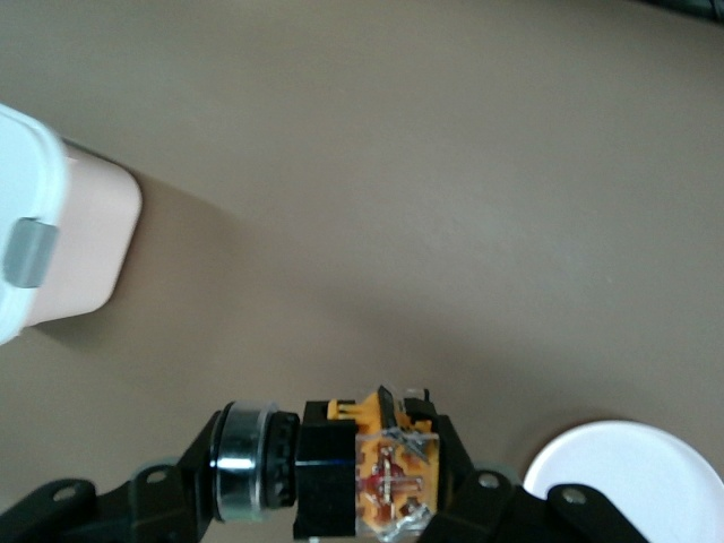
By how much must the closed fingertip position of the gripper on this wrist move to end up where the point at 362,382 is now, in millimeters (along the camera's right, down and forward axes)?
(8, 62, 321)

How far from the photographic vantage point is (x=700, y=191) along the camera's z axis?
16.19 inches

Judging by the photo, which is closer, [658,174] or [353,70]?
[658,174]

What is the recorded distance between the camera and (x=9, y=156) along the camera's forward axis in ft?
1.379

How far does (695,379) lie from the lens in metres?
0.412

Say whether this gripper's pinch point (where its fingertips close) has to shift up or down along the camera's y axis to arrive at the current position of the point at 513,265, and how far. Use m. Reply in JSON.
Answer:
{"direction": "up", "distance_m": 0.068}

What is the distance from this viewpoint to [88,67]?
573 mm

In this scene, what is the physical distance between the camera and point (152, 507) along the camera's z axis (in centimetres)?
10.1

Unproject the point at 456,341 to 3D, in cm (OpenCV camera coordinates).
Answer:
(9.7, 7.2, 46.3)

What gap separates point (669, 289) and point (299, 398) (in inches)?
15.71

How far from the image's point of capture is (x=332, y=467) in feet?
0.401

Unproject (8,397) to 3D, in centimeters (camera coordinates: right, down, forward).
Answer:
(-49.6, 17.3, 60.5)

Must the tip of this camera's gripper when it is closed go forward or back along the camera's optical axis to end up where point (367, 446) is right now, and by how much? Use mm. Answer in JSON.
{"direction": "back", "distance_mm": 39}

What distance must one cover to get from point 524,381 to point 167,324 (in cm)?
42.3

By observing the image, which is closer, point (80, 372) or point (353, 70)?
point (353, 70)

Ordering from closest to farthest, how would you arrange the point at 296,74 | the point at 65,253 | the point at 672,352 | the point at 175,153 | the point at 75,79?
the point at 672,352 < the point at 65,253 < the point at 296,74 < the point at 175,153 < the point at 75,79

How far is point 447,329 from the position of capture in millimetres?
465

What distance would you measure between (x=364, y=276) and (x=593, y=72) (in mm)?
310

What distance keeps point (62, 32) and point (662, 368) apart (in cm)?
82.6

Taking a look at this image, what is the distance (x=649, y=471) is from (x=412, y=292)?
287mm

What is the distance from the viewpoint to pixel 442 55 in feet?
1.529

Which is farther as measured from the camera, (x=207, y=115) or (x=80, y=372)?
(x=80, y=372)

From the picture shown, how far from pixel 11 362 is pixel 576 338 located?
0.725 meters

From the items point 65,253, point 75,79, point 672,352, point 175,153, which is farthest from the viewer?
point 75,79

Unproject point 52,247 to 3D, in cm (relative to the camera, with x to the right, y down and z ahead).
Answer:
(-31.1, -2.6, 43.2)

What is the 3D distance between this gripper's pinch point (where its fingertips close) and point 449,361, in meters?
0.319

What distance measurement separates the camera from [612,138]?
1.405 ft
